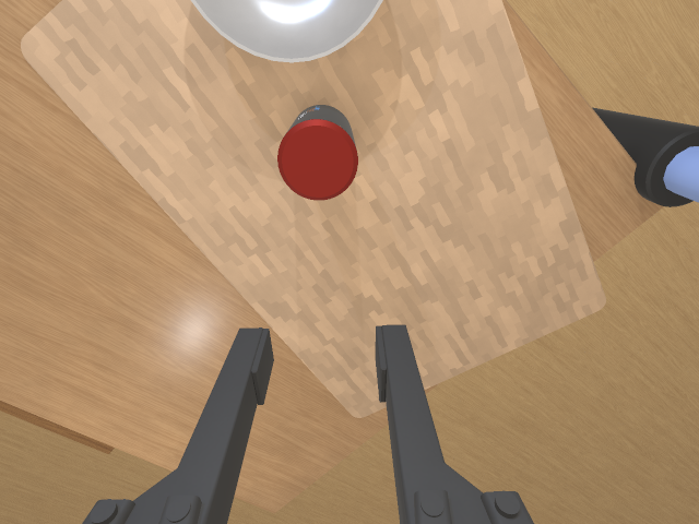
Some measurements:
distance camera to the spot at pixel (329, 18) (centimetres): 34.7
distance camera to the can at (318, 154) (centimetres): 30.2
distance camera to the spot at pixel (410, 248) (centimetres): 48.1
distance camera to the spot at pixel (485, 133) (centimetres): 41.8
